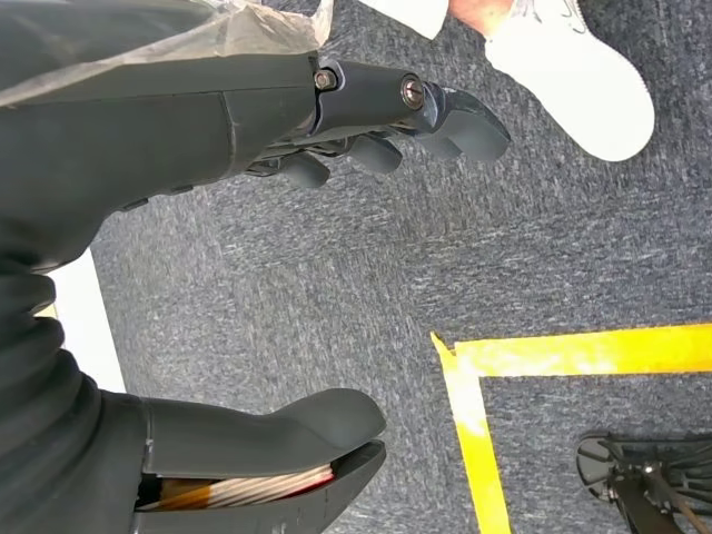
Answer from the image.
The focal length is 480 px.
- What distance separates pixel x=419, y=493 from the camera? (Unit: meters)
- About 0.931 m.
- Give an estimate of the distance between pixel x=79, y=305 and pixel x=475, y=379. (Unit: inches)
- About 55.4 in.
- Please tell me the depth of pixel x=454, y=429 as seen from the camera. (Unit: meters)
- About 0.850 m.
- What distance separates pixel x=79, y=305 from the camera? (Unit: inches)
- About 64.7 in.
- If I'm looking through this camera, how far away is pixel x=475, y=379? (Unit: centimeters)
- About 80.2 cm.
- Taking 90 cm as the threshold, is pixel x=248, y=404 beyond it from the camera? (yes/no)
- Yes.
